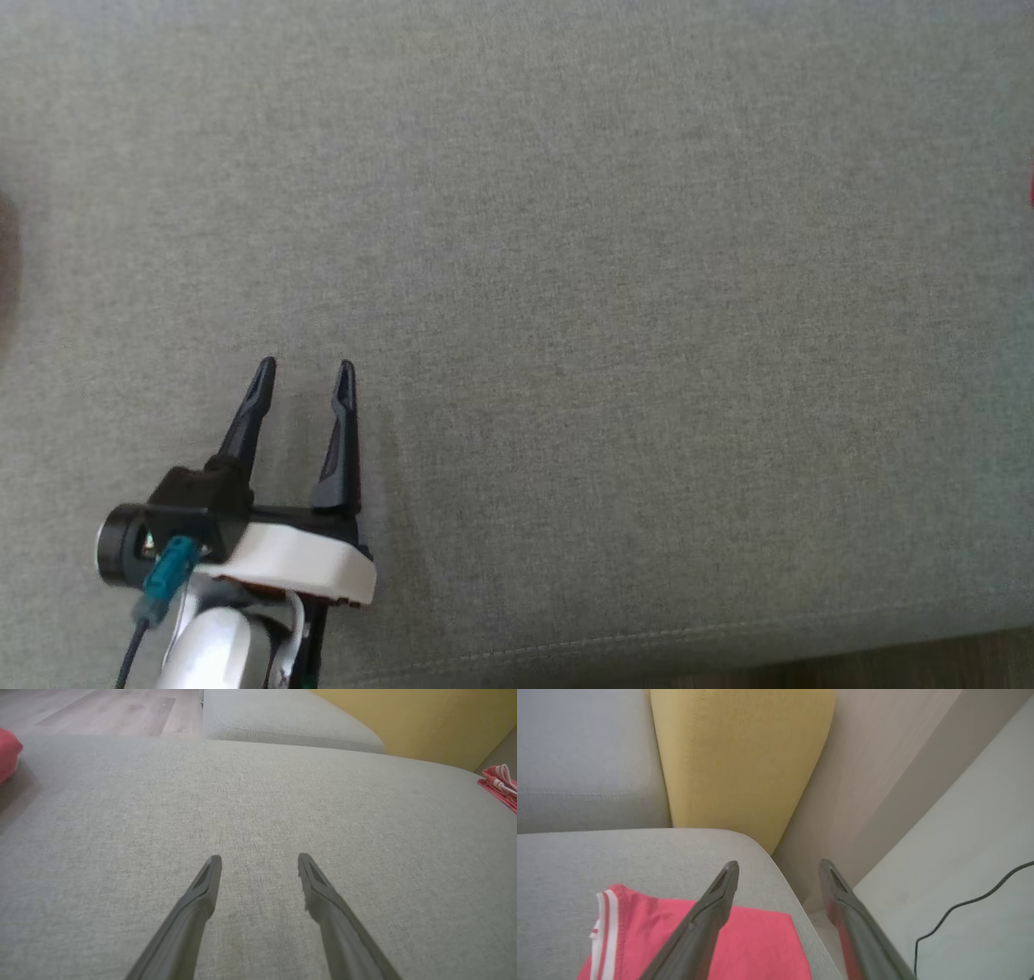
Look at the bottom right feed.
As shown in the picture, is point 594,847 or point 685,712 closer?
point 594,847

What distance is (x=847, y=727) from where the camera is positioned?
409 mm

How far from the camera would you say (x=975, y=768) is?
0.399 meters

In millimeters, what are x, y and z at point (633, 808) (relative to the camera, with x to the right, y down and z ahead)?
(-310, -92, 428)

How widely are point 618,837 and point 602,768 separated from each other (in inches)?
10.19

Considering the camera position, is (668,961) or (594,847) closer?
(668,961)

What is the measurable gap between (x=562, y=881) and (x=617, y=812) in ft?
0.847

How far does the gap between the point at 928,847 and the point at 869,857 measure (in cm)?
14.1

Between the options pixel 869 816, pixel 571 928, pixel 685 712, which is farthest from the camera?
pixel 869 816

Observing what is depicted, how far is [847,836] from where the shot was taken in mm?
460

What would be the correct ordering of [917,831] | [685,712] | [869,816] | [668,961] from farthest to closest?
[917,831] > [869,816] > [685,712] > [668,961]

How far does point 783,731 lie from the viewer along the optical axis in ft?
1.224

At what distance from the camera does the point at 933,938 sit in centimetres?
49.2

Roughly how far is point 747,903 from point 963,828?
497mm

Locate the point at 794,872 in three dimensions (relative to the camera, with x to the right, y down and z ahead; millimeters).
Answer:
(61, 69, 636)

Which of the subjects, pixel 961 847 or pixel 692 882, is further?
pixel 961 847

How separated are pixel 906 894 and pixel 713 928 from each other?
60.9cm

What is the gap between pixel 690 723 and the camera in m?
0.336

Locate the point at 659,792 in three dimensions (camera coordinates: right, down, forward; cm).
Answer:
(-27.0, -13.7, 46.3)

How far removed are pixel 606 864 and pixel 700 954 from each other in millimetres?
253

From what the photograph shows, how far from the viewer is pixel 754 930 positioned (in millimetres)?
241

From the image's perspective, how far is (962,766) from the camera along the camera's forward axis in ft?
1.301

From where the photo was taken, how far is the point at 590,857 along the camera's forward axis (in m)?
0.239
